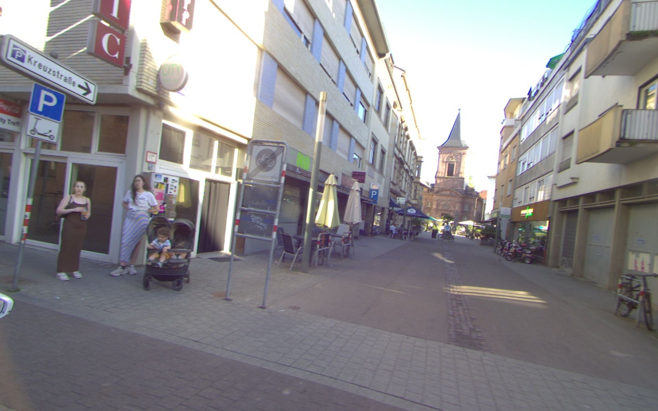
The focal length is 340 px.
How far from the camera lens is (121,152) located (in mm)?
6927

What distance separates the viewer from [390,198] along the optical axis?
3476cm

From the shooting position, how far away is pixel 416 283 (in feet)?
30.1

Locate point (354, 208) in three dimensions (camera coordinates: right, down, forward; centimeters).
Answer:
(88, -22, 1239)

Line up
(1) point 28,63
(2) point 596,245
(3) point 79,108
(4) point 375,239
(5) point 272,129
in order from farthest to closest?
1. (4) point 375,239
2. (2) point 596,245
3. (5) point 272,129
4. (3) point 79,108
5. (1) point 28,63

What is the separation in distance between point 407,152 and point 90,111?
135 ft

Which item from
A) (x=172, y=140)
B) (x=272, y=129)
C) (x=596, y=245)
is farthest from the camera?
(x=172, y=140)

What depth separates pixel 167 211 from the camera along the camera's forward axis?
270 inches

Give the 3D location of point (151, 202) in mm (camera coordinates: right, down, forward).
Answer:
(-3293, -208, 6234)

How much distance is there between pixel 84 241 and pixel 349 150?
15.2 metres

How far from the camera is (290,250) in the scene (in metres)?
8.77

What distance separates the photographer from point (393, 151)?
31895mm

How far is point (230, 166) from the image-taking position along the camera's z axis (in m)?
9.87

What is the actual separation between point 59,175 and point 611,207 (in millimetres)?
28920

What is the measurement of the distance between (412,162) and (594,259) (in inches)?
1525

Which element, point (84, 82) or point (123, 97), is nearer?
point (84, 82)

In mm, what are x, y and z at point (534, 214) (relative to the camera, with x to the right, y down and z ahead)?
(14001, 6, 23269)

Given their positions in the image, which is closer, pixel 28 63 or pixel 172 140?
pixel 28 63

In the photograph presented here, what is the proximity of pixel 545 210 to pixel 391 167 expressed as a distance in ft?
45.3

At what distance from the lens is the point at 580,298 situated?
10146 mm

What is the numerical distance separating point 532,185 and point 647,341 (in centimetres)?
2154

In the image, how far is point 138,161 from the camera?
660 cm
